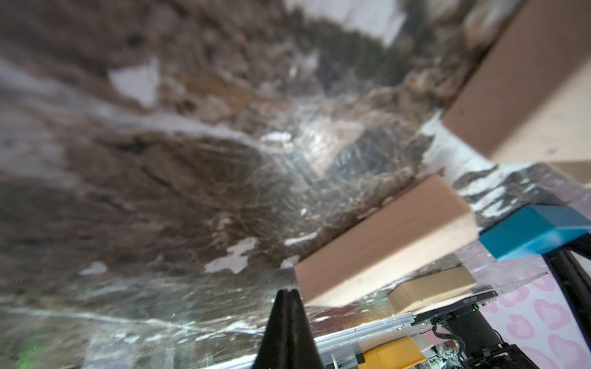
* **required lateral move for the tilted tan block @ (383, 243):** Right
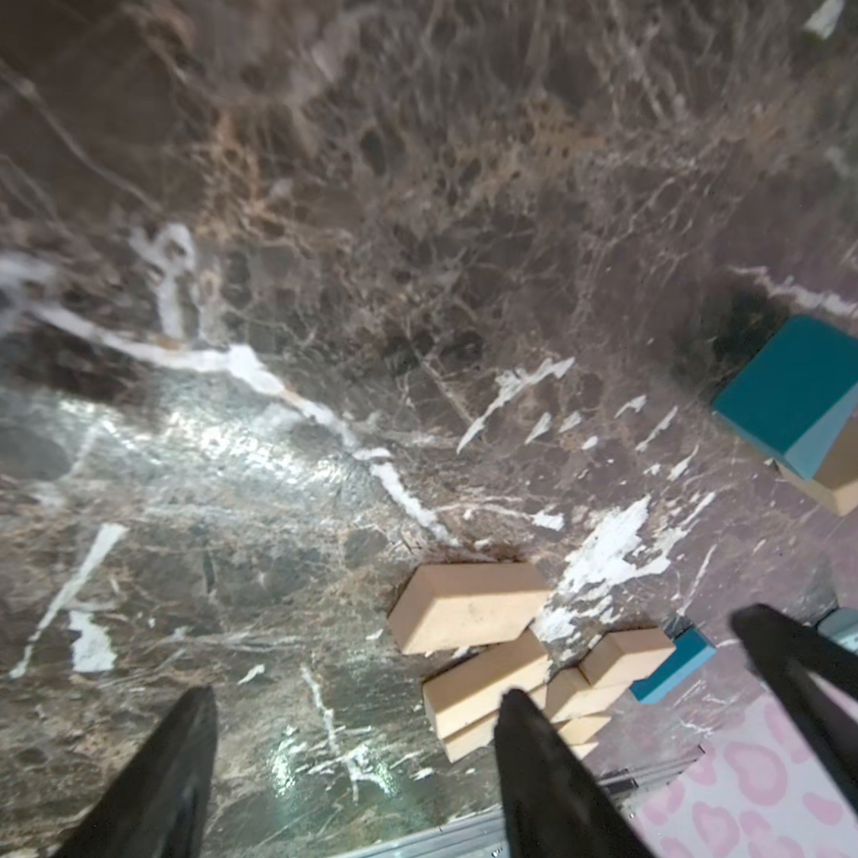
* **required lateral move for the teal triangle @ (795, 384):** Right
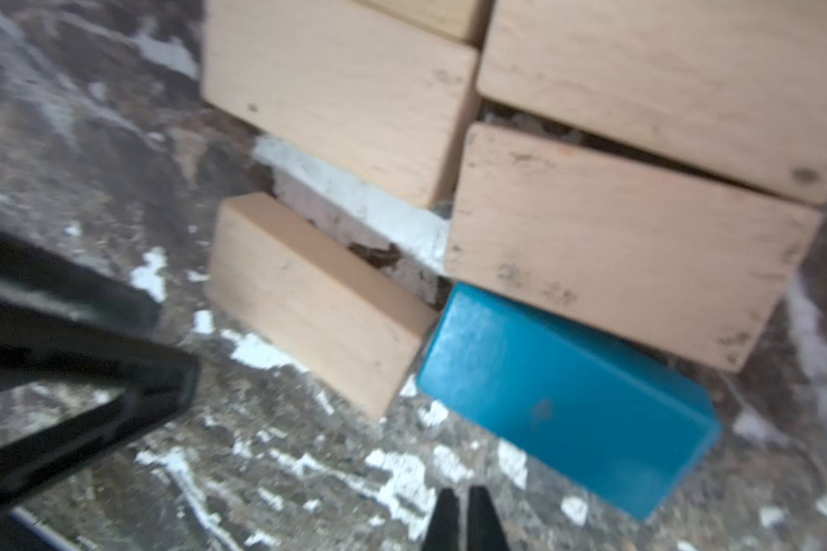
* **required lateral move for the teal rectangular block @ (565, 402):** Right
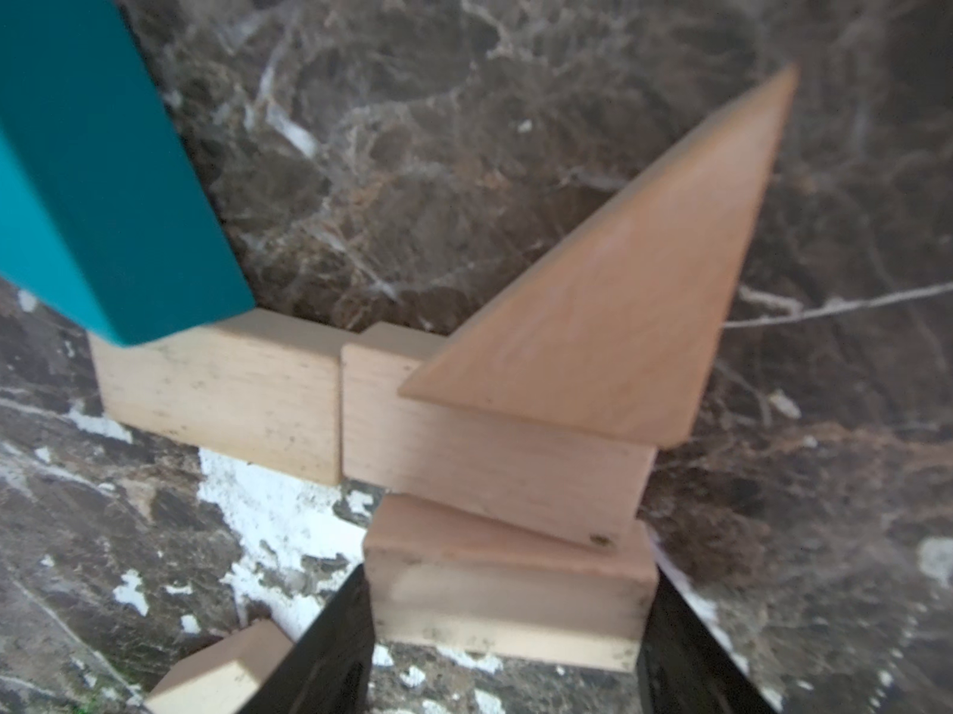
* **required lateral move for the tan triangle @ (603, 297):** Right
